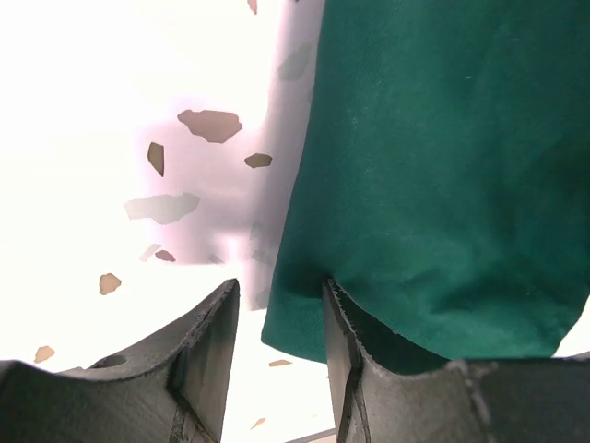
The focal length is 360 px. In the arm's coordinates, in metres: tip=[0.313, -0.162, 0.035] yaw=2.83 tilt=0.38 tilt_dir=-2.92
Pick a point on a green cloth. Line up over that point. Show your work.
Green cloth: at (441, 197)
Where the gripper would land: (275, 269)
Offset right in the image ≈ 0.078 m
Offset up in the image ≈ 0.021 m
Image right, in the arm's axes = (cos(yaw), sin(yaw)) = (cos(2.83), sin(2.83)) = (-0.952, 0.307)
Image up, in the arm's axes = (-sin(yaw), cos(yaw)) = (-0.307, -0.952)
Move = offset right × image right + offset up × image up = 0.078 × (-0.952, 0.307) + 0.021 × (-0.307, -0.952) = (-0.081, 0.004) m
Target = tip + move = (0.313, -0.162) + (-0.081, 0.004) = (0.232, -0.158) m
Distance to move = √((-0.081)² + 0.004²) = 0.081 m
Lined up before moving (within 0.02 m)? 0.081 ≥ 0.02, so no
